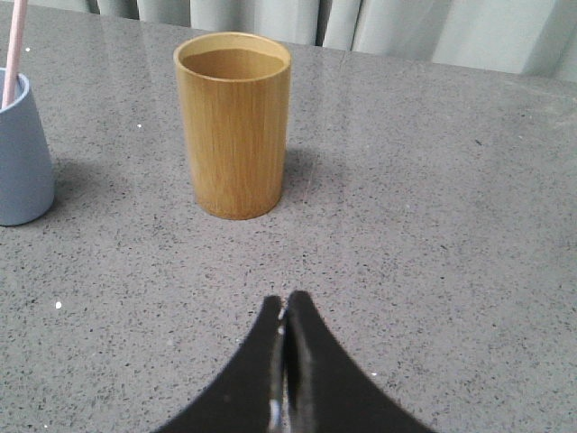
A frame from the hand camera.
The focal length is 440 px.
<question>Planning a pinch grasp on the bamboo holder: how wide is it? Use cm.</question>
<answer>around 7.6 cm</answer>
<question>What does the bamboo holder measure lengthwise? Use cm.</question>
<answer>around 14.6 cm</answer>
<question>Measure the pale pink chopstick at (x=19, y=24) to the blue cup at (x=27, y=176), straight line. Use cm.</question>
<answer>around 10.6 cm</answer>
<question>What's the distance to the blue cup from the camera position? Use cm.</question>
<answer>around 33.2 cm</answer>
